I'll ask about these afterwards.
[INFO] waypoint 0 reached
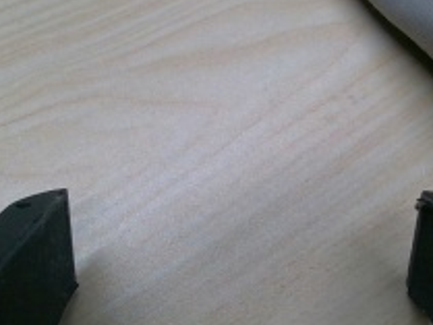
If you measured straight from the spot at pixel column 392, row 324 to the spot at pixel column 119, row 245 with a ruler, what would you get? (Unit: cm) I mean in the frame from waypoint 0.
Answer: 6.6
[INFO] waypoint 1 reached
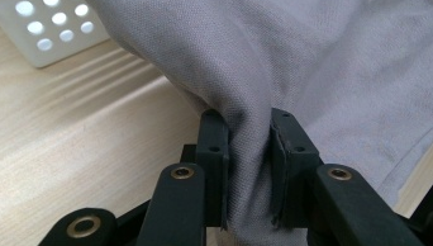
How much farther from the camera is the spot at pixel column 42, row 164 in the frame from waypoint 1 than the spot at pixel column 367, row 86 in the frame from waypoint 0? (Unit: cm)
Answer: 3.7
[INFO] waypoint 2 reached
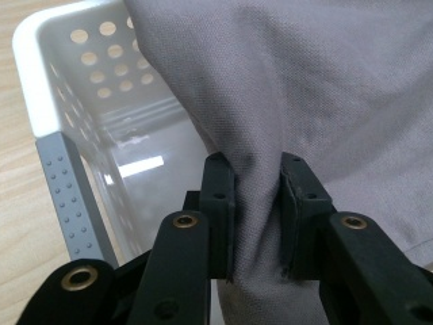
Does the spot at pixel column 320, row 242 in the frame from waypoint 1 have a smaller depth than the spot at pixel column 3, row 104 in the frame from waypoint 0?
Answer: Yes
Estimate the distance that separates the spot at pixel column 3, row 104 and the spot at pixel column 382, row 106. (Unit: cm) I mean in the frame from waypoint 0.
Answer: 10.9
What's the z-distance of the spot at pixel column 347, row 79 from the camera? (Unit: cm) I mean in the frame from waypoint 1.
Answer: 17.8
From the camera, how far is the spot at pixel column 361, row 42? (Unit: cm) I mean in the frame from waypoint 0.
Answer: 14.7
